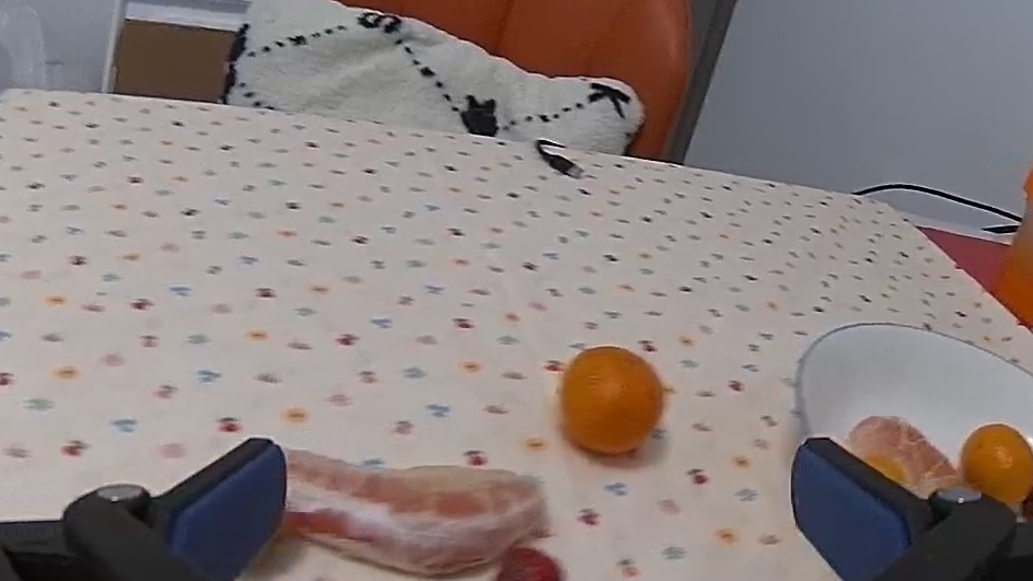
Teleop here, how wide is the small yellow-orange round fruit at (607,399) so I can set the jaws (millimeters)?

39 millimeters

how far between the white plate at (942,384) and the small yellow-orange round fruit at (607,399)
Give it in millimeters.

195 millimeters

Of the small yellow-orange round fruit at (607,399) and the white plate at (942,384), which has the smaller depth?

The small yellow-orange round fruit

